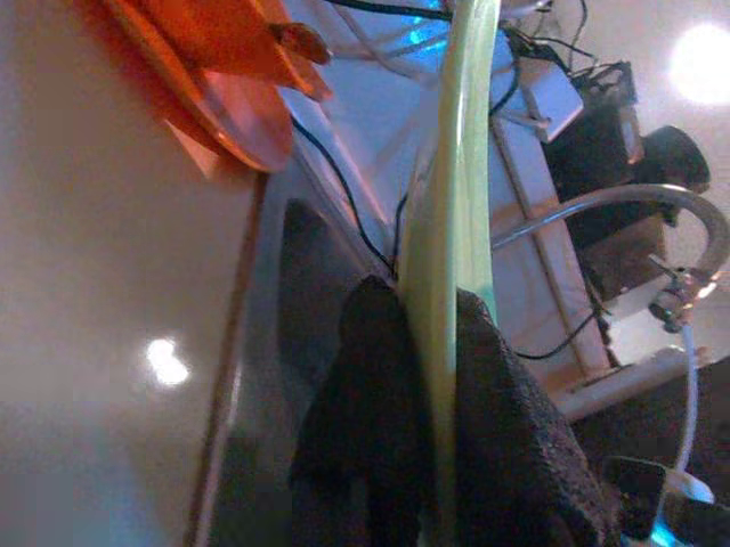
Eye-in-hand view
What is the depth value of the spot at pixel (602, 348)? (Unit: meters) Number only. 0.728
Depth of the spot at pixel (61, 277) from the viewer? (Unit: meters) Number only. 0.119
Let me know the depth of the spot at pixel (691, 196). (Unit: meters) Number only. 0.482
